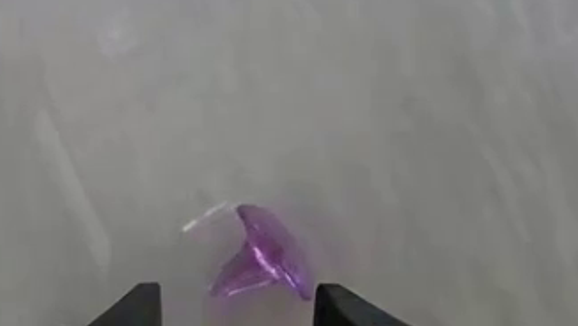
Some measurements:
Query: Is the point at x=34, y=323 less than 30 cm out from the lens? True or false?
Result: True.
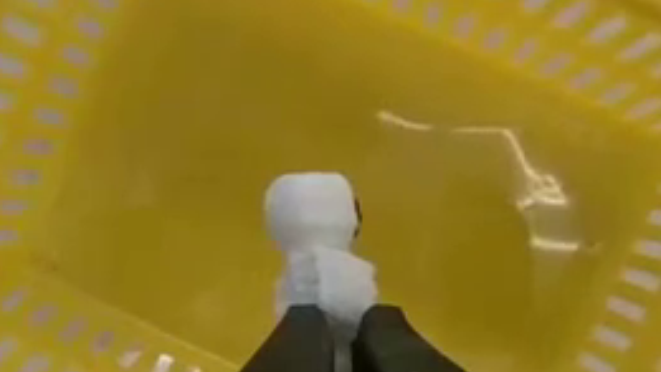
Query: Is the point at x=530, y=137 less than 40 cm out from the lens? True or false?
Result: True.
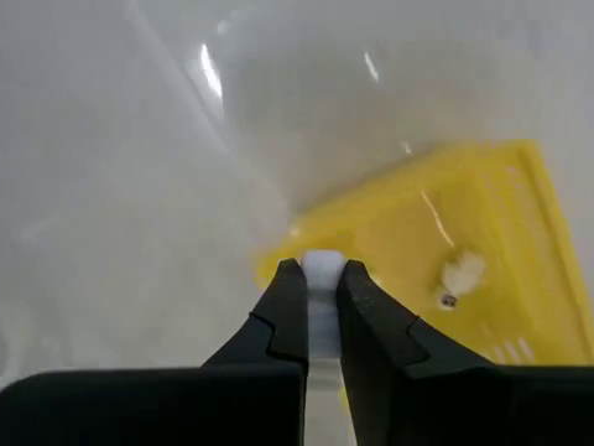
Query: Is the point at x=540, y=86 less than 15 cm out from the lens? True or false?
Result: False.
